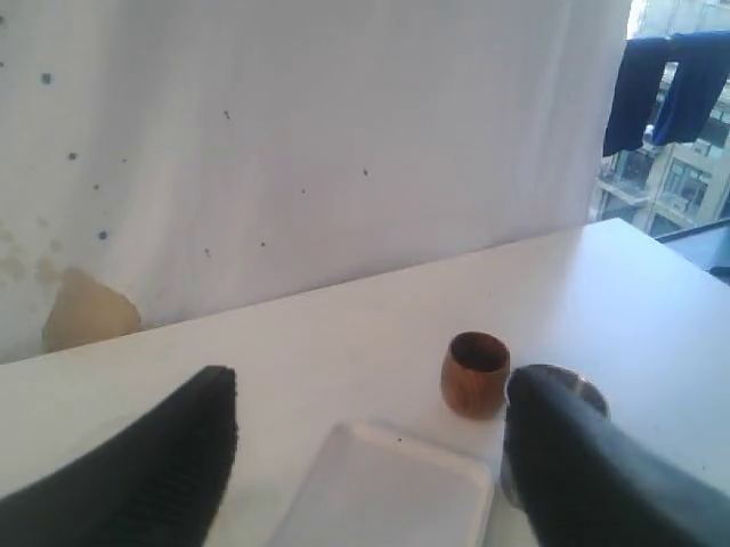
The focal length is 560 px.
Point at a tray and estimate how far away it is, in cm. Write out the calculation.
Location: (389, 495)
Edges: (302, 484), (493, 484)
Span in the image = 493 - 302 = 191 px
Physical span ~ 18.6 cm
Distance = focal length * physical span / span in the image = 560 * 18.6 / 191 = 54.5 cm
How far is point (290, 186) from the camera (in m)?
0.722
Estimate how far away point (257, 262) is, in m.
0.766
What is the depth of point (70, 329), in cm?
70.8
